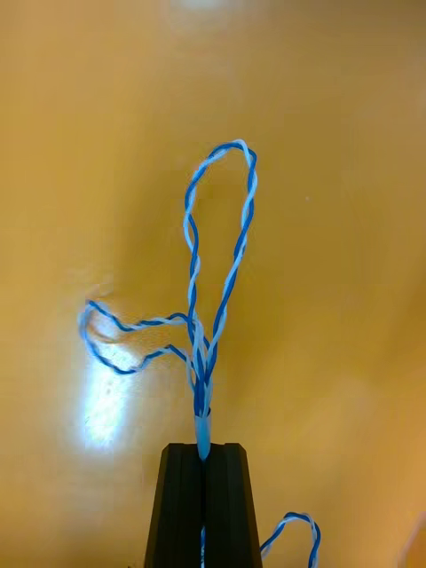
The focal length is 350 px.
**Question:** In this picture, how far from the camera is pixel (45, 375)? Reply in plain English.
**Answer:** In camera coordinates, pixel (45, 375) has a depth of 5.5in.

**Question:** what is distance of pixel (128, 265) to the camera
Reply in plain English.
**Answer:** In this image, the depth of pixel (128, 265) is roughly 5.0in.

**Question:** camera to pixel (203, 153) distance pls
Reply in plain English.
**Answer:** Looking through the camera, pixel (203, 153) is about 4.6in away.

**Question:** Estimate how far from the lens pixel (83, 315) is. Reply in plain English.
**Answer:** The camera sees pixel (83, 315) at a depth of 5.2in.

